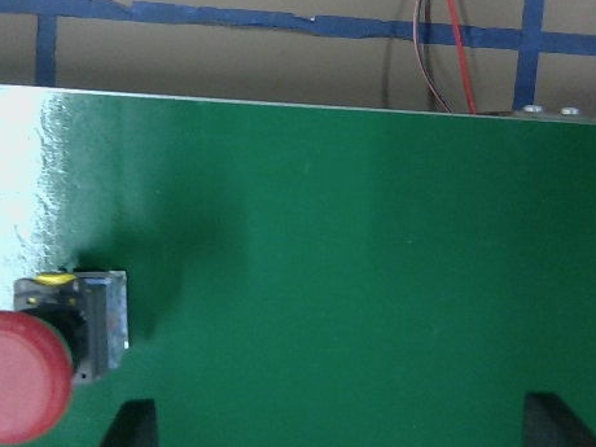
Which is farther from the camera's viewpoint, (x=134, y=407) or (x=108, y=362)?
(x=108, y=362)

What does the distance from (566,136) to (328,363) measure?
0.127 meters

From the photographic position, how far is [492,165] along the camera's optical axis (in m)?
0.227

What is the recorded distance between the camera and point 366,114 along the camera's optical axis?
0.735 ft

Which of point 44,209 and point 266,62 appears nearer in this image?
point 44,209

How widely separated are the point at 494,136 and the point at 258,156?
0.294 ft

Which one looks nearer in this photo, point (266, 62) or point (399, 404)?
point (399, 404)

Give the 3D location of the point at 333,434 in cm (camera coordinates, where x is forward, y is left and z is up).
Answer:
(24.6, -1.4, -8.5)

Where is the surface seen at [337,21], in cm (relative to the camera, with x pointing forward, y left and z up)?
(28.5, -1.9, 9.8)

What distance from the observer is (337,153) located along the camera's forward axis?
0.227 metres

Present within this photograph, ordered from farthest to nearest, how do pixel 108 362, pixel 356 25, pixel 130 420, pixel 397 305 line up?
pixel 356 25
pixel 397 305
pixel 108 362
pixel 130 420

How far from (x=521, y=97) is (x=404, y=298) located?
0.126 m

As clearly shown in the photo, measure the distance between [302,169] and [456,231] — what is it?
6.4 centimetres

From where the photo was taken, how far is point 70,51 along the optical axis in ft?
0.949

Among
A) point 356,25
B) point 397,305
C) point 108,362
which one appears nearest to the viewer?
point 108,362

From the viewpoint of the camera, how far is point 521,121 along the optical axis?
224 mm

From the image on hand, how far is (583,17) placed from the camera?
0.934ft

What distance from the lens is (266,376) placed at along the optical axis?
0.243 meters

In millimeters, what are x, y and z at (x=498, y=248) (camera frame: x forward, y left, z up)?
(233, -78, -9)

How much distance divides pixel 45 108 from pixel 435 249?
6.26 inches

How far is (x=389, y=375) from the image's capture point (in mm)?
242

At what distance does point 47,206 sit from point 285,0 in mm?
146

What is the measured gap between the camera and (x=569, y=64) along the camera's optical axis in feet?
0.946
